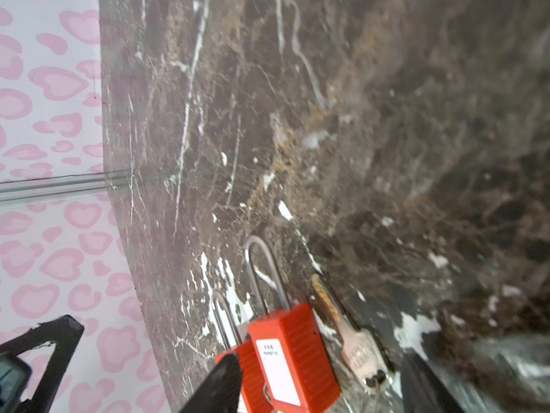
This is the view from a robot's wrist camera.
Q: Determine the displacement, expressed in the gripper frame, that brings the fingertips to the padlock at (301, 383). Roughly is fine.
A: Move the gripper 1 centimetre left, 4 centimetres down and 2 centimetres forward.
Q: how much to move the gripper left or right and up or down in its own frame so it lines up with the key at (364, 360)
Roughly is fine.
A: To line the gripper up with the key at (364, 360) in its own frame, it should move 2 centimetres right and 2 centimetres down.
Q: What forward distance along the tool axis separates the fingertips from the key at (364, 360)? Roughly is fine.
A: The key at (364, 360) is 2 centimetres ahead.
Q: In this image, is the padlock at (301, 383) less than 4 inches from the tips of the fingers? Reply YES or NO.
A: YES
